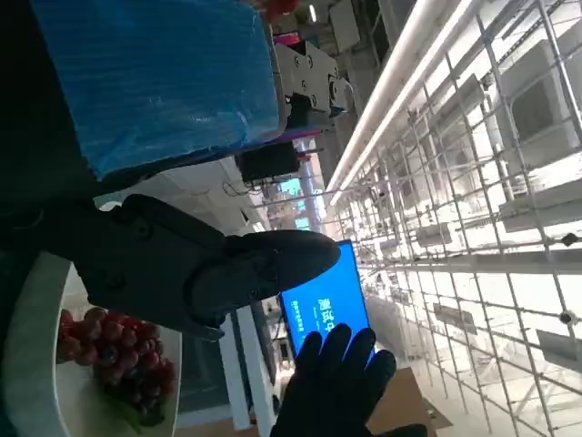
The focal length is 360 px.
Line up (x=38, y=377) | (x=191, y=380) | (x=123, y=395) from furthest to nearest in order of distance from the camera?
(x=191, y=380) > (x=123, y=395) > (x=38, y=377)

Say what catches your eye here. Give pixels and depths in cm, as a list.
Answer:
- plate (33, 364): 20.9 cm
- grapes (113, 351): 29.7 cm

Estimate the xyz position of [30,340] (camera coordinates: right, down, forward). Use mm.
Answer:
(-158, 73, 216)

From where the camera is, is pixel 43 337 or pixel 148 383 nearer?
pixel 43 337

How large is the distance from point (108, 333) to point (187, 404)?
4.436 feet

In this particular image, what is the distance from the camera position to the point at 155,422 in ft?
1.190

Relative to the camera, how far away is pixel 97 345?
0.960 feet

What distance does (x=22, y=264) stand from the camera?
0.912 ft

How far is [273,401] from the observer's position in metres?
1.340

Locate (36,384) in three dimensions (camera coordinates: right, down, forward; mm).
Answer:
(-147, 95, 206)

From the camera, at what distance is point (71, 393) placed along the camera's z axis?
11.12 inches

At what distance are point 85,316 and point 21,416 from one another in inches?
3.85

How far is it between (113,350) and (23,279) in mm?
89

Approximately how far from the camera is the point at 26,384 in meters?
0.207

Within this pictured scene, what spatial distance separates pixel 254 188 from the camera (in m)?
2.340

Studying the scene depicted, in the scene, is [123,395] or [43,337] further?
[123,395]

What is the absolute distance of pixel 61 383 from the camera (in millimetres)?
275

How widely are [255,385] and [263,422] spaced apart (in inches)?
5.23
